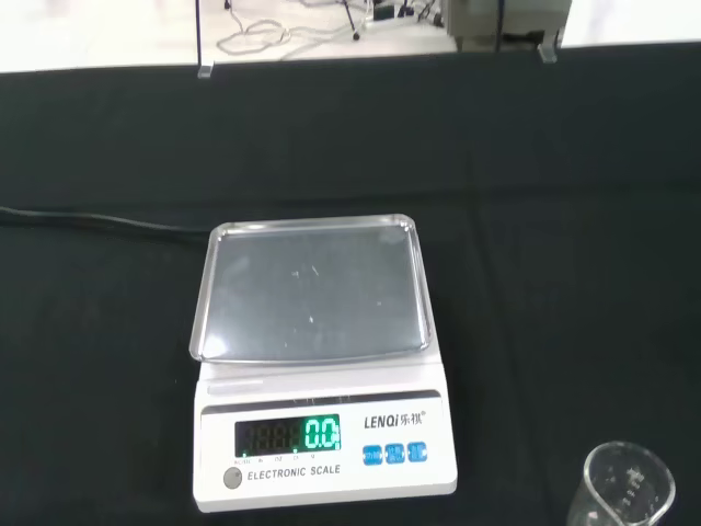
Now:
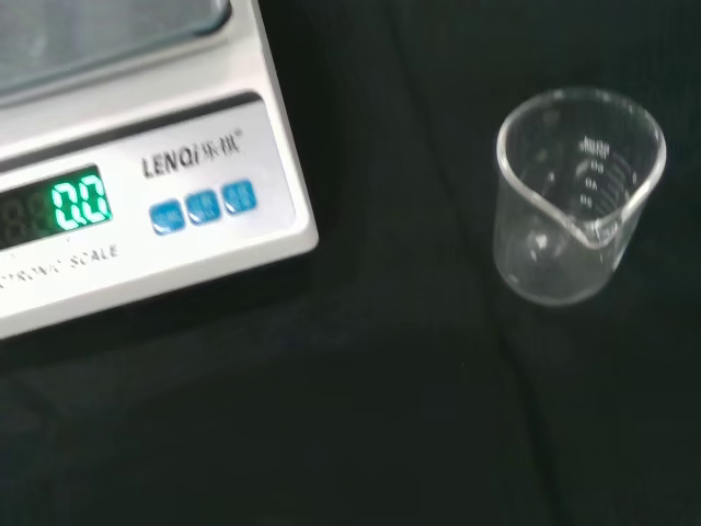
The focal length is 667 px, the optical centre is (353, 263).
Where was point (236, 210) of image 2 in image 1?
[413, 459]
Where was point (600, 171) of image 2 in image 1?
[637, 488]
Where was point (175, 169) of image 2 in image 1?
[383, 426]
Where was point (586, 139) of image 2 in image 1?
[631, 470]
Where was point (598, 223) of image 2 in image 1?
[635, 524]
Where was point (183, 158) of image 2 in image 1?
[389, 421]
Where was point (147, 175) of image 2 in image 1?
[366, 427]
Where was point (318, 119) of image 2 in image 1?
[458, 404]
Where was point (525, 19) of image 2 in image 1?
[595, 368]
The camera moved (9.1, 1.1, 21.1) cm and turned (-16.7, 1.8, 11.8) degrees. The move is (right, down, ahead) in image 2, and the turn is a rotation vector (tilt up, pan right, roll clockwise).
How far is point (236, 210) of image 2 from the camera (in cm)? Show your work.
Match in image 1: (413, 459)
Lens distortion: small
Corrected for the turn = (413, 459) rotated by (16.7, -1.8, -11.8) degrees = (408, 247)
Parallax in x = 408 − 236 = 172 px
Pixels from centre = 408 − 353 = 55 px
Depth = (focal length × move right − pixels from centre × move ahead) ÷ parallax = (667 × 9.1 − 55 × 21.1) ÷ 172 = (6069.7 − 1160.5) ÷ 172 = 4909.2 ÷ 172 = 28.5 cm
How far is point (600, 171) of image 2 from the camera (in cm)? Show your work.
Match in image 1: (637, 488)
Lens distortion: small
Corrected for the turn = (637, 488) rotated by (16.7, -1.8, -11.8) degrees = (620, 229)
Parallax in y = 229 − 171 = 58 px
Pixels from centre = 229 − 263 = -34 px
Depth = (focal length × move down − pixels from centre × move ahead) ÷ parallax = (667 × 1.1 − (-34) × 21.1) ÷ 58 = (733.7 − (-717.4)) ÷ 58 = 1451.1 ÷ 58 = 25.0 cm
